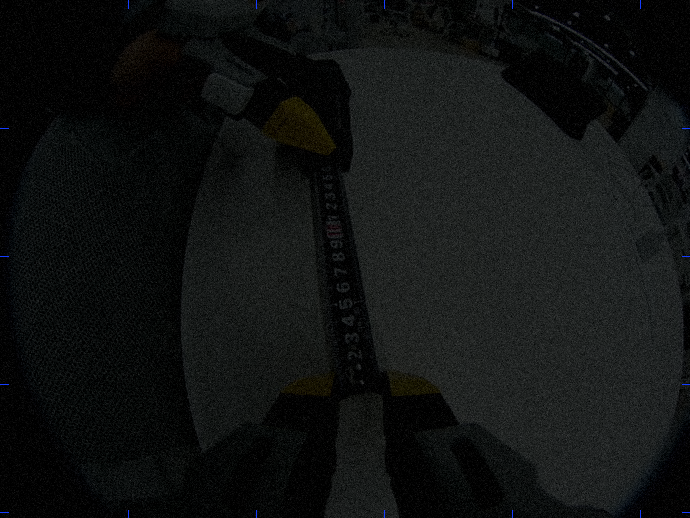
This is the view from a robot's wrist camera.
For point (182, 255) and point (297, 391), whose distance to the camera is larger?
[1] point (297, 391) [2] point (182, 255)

[2]

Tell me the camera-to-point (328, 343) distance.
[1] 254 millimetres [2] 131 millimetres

[2]

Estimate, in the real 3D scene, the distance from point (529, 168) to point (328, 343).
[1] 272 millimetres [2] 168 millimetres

[1]

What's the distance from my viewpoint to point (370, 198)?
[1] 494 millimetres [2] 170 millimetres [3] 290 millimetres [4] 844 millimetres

[2]

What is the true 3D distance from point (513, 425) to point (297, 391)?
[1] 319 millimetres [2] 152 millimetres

[2]

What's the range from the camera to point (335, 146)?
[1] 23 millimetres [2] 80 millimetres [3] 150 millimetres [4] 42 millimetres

[3]

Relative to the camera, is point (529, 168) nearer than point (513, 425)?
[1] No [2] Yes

[1]

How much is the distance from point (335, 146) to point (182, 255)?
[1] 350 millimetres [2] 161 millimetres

[2]

